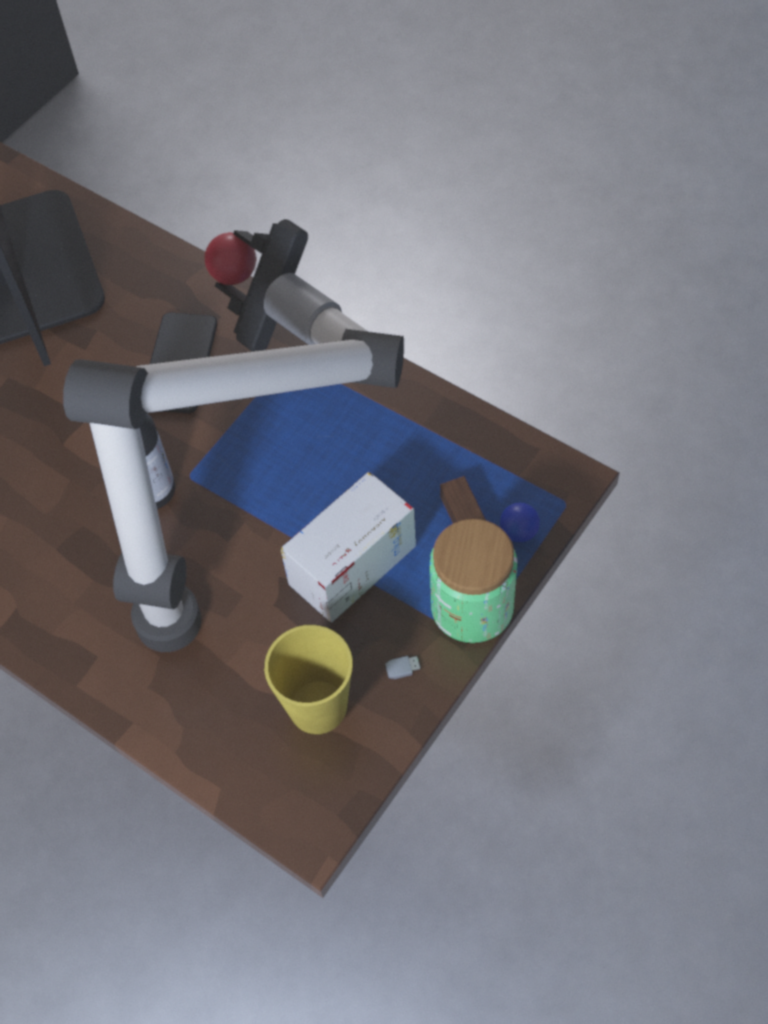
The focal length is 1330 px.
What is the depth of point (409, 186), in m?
2.590
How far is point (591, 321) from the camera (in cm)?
240.1
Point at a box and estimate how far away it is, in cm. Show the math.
Position in the image: (349, 546)
Endpoints: (298, 592), (401, 499)
Size in the image = √((401 − 298)² + (592 − 499)²) = 139 px
Actual size ≈ 14.9 cm
Depth = focal length × actual size ÷ size in the image = 1330 × 14.9 ÷ 139 = 142.6 cm
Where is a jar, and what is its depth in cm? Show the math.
Position in the image: (473, 580)
Endpoints: (430, 580), (515, 580)
Size in the image = 515 − 430 = 85 px
Actual size ≈ 8.4 cm
Depth = focal length × actual size ÷ size in the image = 1330 × 8.4 ÷ 85 = 131.4 cm
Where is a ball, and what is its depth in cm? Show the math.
Position in the image: (229, 259)
Endpoints: (208, 244), (249, 275)
Size in the image = √((249 − 208)² + (275 − 244)²) = 51 px
Actual size ≈ 5.5 cm
Depth = focal length × actual size ÷ size in the image = 1330 × 5.5 ÷ 51 = 143.4 cm
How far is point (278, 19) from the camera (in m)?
2.853
